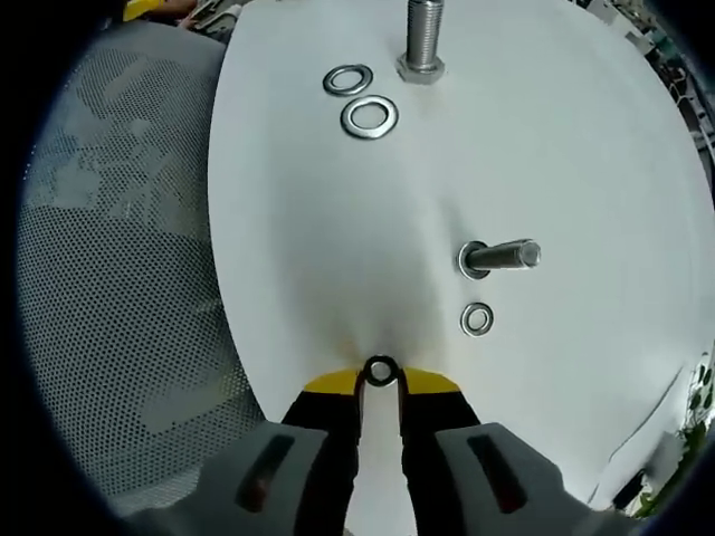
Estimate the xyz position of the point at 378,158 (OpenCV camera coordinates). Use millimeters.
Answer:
(4, -65, 129)

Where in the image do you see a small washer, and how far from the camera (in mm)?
(381, 371), 126 mm

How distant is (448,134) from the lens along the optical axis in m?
0.125

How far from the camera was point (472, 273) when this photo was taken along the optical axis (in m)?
0.120

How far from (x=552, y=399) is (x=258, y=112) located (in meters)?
0.313

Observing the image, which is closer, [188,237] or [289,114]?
[289,114]

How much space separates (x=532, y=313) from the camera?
0.392ft

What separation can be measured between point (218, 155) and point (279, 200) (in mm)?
79

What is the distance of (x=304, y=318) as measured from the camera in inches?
5.22

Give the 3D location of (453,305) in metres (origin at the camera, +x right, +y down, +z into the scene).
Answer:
(0.045, 0.021, 0.125)

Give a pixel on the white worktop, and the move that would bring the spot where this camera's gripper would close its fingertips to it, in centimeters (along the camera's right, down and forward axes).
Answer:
[335, 246], offset (-3.2, -6.7, 0.4)

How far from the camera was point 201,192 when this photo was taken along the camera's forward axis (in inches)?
6.26

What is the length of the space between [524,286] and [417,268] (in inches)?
2.68

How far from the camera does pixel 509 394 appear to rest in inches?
4.71

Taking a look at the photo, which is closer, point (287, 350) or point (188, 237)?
point (287, 350)

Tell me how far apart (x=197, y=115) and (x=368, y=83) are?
0.611 feet

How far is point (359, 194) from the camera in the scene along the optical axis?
130mm

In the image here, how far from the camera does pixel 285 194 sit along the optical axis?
0.442 feet
